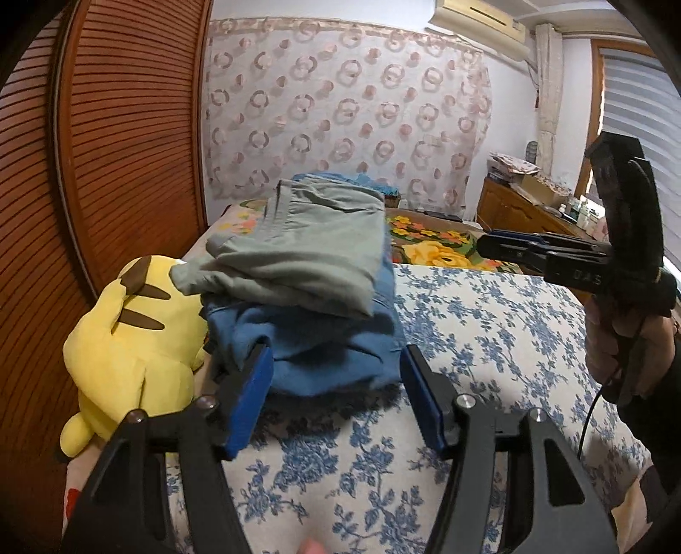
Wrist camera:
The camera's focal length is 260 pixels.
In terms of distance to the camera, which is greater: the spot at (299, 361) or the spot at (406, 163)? The spot at (406, 163).
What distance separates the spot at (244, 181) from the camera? About 1.89 m.
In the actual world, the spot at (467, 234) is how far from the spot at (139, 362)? About 1.52 m.
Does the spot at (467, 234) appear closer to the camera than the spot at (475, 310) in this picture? No.
